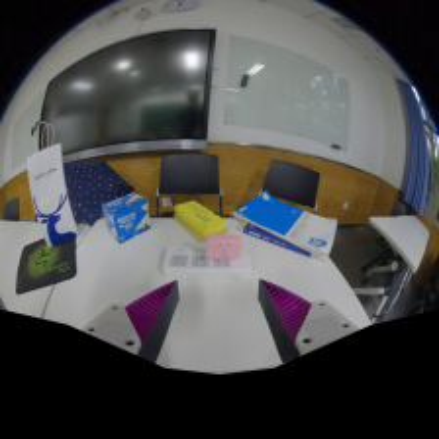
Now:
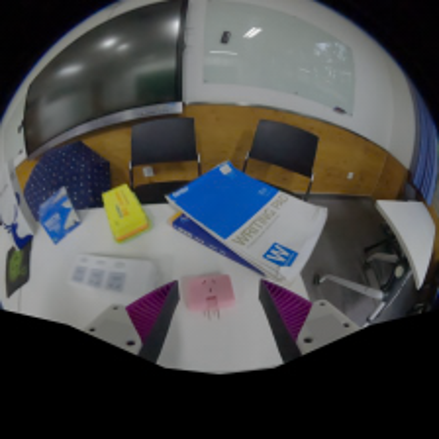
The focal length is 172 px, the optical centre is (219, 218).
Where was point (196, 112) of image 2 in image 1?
[216, 151]
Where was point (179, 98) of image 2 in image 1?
[204, 136]
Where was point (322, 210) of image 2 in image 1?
[333, 221]
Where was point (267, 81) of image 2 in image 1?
[276, 124]
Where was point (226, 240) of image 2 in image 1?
[284, 236]
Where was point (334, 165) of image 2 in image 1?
[330, 197]
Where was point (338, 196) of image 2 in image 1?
hidden
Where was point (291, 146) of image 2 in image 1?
[297, 182]
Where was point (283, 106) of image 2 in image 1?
[288, 147]
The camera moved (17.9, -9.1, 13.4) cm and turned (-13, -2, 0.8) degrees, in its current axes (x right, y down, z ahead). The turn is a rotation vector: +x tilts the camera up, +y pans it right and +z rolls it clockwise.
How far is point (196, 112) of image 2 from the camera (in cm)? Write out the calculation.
Match in image 1: (216, 151)
Lens distortion: too large to triangulate
Estimated depth ≈ 108.8 cm
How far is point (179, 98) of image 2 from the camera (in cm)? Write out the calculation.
Match in image 1: (204, 136)
Lens distortion: too large to triangulate
Estimated depth ≈ 91.8 cm
